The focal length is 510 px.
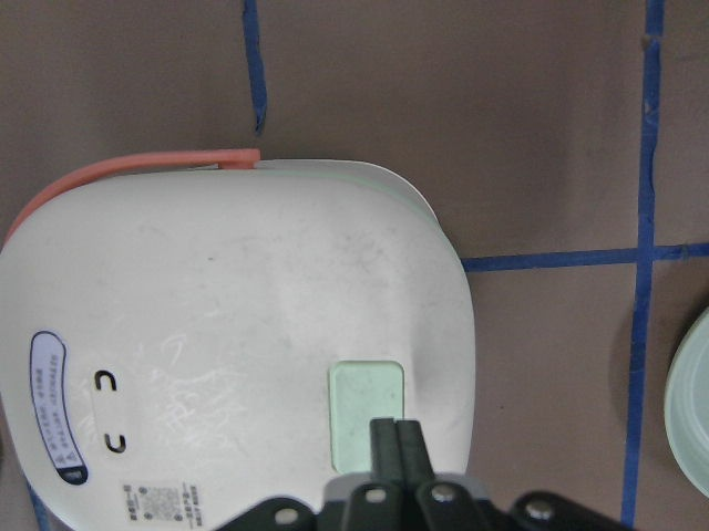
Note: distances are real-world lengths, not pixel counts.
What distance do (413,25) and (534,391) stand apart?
9.80 inches

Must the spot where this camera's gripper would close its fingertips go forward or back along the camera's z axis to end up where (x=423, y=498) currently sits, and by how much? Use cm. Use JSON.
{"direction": "back", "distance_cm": 4.8}

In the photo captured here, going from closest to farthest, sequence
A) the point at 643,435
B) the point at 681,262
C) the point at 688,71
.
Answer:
the point at 688,71 < the point at 681,262 < the point at 643,435

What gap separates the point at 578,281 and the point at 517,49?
14.8cm

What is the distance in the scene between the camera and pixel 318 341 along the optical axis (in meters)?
0.162

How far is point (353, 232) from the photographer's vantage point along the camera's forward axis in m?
0.157

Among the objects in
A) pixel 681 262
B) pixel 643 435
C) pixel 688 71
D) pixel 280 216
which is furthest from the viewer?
pixel 643 435

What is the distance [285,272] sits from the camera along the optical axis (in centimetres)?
15.8

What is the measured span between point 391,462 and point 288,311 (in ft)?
0.183

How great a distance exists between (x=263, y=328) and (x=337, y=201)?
0.152ft

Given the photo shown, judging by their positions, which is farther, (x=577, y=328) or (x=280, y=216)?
(x=577, y=328)

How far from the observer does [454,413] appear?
17.2 cm

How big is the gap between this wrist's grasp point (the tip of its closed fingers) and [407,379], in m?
0.023

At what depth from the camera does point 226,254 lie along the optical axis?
0.159 m

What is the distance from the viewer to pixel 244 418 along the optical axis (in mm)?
170

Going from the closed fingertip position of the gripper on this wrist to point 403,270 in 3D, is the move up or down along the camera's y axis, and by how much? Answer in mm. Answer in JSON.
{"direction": "up", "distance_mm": 57}

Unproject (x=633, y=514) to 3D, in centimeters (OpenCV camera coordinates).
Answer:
(19.7, 18.4, 36.9)

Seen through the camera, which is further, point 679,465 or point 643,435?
point 643,435

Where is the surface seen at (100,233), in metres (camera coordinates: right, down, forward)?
(-0.083, -0.009, 0.163)

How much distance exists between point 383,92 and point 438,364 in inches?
7.83

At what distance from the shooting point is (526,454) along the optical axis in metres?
0.364

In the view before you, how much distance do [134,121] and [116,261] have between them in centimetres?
21.0

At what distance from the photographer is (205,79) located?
1.070 ft

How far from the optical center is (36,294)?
0.170m

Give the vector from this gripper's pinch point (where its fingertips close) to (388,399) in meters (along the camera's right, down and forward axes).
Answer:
(-0.002, -0.015, 0.006)

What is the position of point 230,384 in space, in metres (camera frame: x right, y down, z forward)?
(-0.043, 0.040, 0.168)

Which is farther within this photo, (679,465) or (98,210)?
(679,465)
